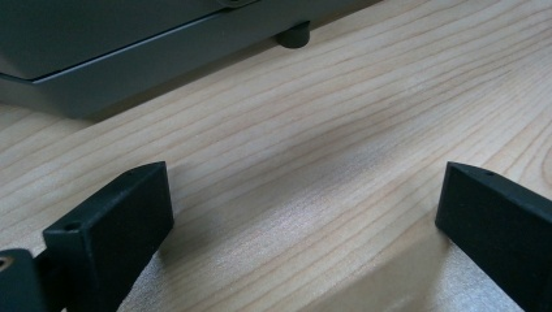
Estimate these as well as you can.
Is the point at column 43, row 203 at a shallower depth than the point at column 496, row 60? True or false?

true

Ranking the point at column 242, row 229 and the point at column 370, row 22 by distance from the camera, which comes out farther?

the point at column 370, row 22

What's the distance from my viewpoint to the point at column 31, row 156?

12.8 cm

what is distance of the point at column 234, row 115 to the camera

14.1 cm

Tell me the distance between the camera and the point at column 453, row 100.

14.5 cm

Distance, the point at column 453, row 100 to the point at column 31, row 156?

20.6 cm

